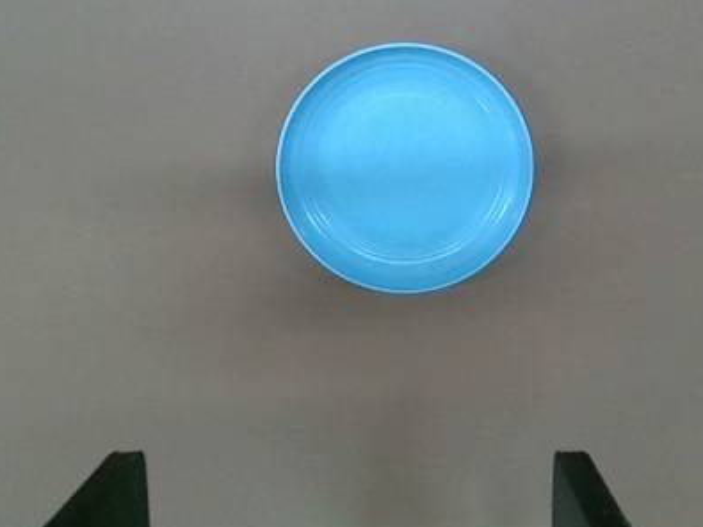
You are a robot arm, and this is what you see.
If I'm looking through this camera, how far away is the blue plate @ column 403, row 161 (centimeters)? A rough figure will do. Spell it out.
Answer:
Fifty-five centimetres.
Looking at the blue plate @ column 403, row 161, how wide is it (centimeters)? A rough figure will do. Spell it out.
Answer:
Twenty centimetres.
